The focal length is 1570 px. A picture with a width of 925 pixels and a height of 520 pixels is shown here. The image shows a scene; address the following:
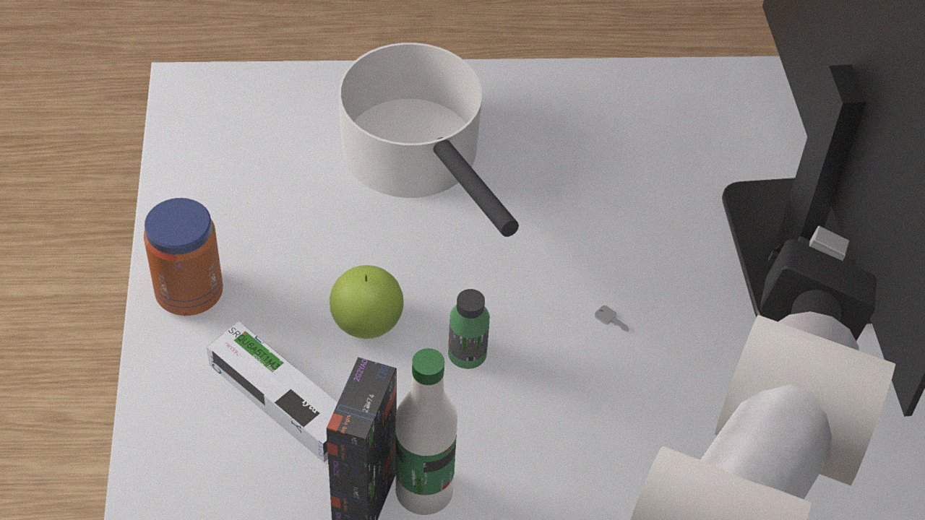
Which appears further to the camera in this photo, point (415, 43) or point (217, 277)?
point (415, 43)

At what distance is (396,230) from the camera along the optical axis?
6.038ft

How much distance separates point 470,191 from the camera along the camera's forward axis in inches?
68.65

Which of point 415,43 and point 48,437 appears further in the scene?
point 48,437

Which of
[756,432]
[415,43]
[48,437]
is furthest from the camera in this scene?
[48,437]

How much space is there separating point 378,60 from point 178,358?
1.479 feet

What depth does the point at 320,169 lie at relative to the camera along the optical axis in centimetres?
189.6

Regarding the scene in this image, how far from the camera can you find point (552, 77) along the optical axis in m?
2.009

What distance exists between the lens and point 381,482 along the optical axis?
1.564 metres

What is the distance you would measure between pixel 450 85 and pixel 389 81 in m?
0.077

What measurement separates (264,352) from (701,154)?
0.611m

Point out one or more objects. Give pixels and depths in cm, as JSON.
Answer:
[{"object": "box", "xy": [274, 386], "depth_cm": 165.3}]

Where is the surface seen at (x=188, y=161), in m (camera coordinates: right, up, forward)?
(-0.331, 0.120, 1.897)

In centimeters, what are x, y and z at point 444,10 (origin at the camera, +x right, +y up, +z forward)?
(-3.7, 50.6, 317.3)

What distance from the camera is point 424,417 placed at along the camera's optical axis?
1.480 metres

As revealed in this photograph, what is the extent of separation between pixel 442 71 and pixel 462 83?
3.1 cm

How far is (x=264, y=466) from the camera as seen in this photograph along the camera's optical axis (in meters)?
1.634

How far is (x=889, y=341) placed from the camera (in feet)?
5.223
